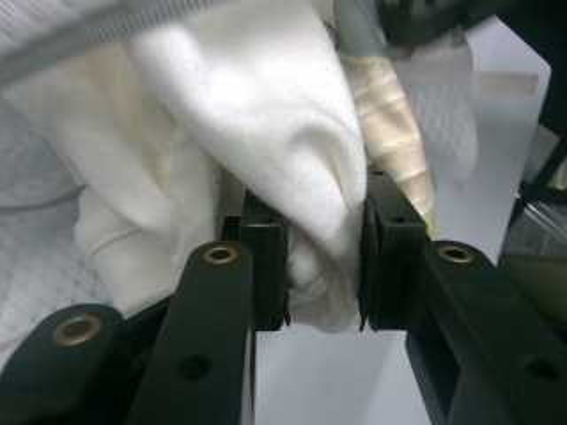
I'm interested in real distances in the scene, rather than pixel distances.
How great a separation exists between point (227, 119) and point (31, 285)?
120mm

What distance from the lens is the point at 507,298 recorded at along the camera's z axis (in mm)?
63

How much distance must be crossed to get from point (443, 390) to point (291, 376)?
105 millimetres

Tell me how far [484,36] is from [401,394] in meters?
0.291

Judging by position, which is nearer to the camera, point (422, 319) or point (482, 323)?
point (482, 323)

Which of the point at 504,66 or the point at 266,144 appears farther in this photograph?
the point at 504,66

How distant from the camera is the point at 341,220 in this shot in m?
0.089

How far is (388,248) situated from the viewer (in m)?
0.081

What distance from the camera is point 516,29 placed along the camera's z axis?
335mm

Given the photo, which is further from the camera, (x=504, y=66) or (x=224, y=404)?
(x=504, y=66)

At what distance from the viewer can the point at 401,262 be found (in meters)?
0.082

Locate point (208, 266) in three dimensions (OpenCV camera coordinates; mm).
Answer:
(-14, 10, 73)

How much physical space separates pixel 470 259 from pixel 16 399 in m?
0.076

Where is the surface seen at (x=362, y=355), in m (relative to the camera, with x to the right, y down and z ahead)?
(0.037, 0.067, 0.180)

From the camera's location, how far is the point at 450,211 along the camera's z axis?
231 mm

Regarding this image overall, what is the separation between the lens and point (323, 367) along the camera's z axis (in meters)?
0.171

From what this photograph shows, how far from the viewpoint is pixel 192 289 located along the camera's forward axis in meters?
0.067

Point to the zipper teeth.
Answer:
[48, 45]
